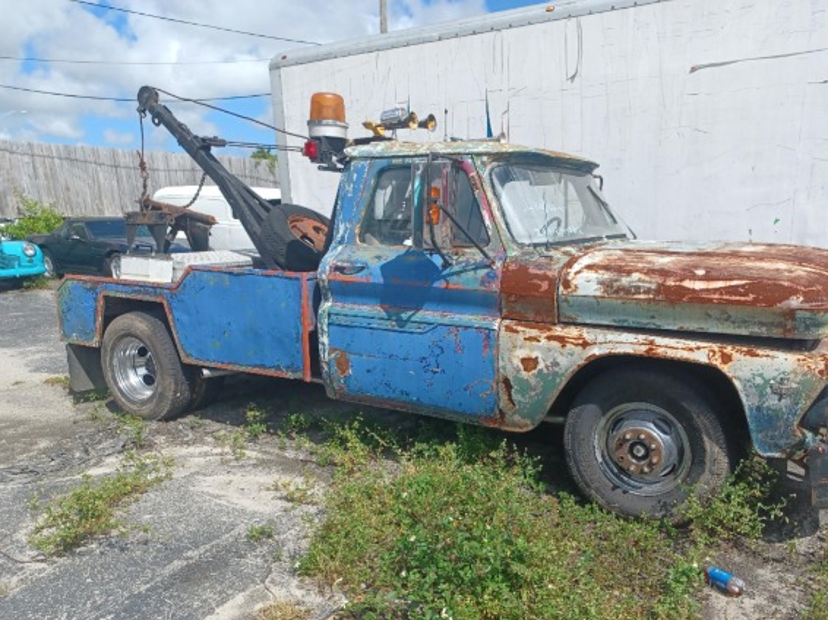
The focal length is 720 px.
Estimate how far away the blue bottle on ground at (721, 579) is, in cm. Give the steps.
Edges: (704, 569), (743, 592)
Actual size: about 20.7 cm
Apparent size = sqrt((743 - 704)^2 + (592 - 569)^2) = 45 px
Depth = focal length * actual size / apparent size = 720 * 20.7 / 45 = 331.2 cm
